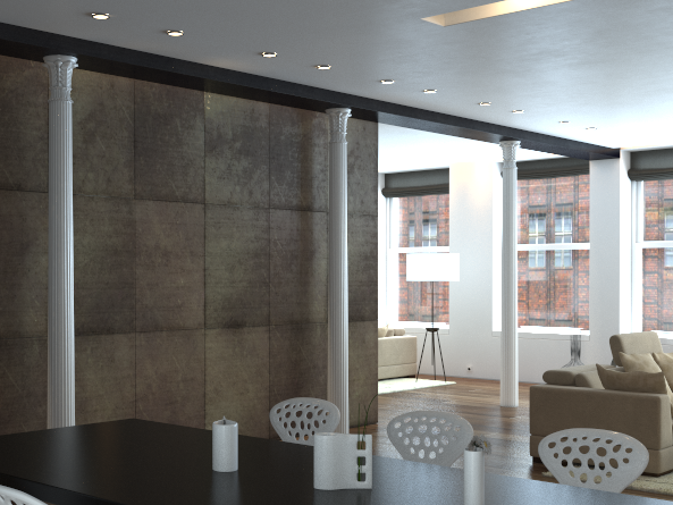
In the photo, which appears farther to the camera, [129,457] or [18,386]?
[18,386]

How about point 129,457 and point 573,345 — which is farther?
point 573,345

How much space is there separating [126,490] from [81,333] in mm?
4082

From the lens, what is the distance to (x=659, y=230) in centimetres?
1299

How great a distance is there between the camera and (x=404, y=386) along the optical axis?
12882 millimetres

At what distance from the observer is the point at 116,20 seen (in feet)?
20.2

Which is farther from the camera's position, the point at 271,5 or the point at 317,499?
the point at 271,5

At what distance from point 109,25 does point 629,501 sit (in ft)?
14.6

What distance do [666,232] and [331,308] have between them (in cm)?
582

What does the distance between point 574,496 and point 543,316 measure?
35.8 feet

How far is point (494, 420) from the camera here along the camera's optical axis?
10.1 meters

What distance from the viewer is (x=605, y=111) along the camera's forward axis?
9.96 meters

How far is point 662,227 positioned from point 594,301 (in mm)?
1221

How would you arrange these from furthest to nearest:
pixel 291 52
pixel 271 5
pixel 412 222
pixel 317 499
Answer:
pixel 412 222 → pixel 291 52 → pixel 271 5 → pixel 317 499

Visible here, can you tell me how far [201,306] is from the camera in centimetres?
798

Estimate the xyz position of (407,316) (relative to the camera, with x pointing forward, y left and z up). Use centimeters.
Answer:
(1532, -107, -96)

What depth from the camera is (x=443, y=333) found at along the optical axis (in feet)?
47.6

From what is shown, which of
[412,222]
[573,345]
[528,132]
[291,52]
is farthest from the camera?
[412,222]

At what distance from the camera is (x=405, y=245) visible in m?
15.4

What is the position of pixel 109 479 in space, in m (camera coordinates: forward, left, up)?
(3.33, 0.77, -0.77)

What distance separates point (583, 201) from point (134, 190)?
7.78 metres

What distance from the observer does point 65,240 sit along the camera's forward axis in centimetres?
662

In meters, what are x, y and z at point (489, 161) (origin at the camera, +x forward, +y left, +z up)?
(14.10, -2.09, 1.24)
